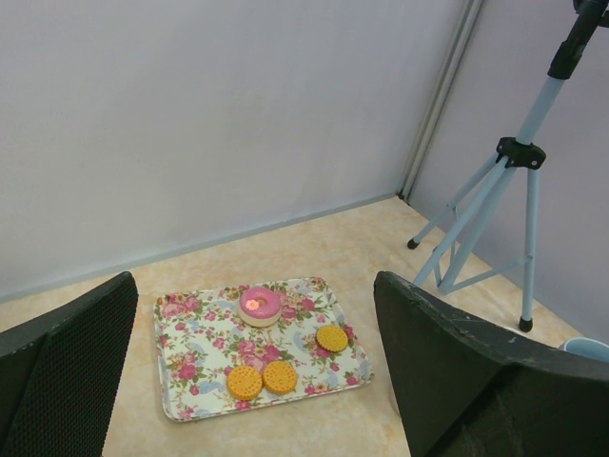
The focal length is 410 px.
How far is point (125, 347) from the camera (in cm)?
13.6
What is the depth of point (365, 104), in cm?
82.0
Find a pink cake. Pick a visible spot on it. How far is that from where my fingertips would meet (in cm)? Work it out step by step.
Where the fingertips would meet: at (255, 282), depth: about 14.9 cm
Pink cake: at (261, 305), depth: about 65.2 cm
Forward = object depth - fingertip depth = 65.2 - 14.9 = 50.3 cm
Right of the fingertips: about 1.0 cm
Down from the fingertips: about 10.1 cm
Distance = sqrt(forward^2 + right^2 + down^2) = sqrt(50.3^2 + 1.0^2 + 10.1^2) = 51.3 cm
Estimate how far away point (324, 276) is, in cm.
75.0
